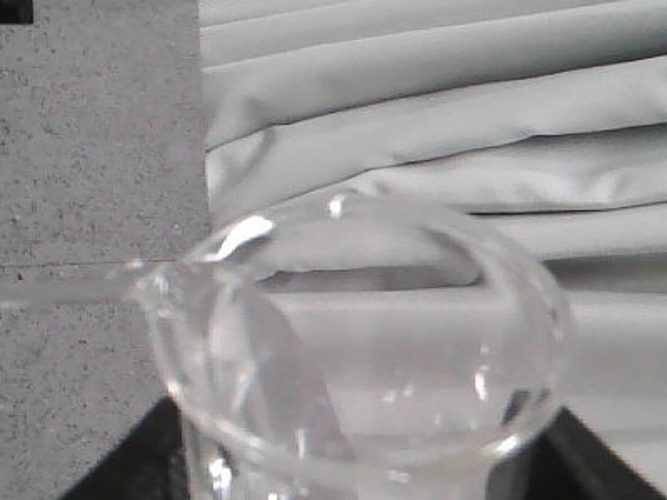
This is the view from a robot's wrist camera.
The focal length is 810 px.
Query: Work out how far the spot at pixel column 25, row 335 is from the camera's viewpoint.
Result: 17.1 inches
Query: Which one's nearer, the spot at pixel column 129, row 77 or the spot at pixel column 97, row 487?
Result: The spot at pixel column 97, row 487
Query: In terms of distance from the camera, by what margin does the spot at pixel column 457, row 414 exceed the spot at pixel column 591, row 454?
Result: 0.8 inches
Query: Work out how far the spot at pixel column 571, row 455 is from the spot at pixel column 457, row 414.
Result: 0.9 inches
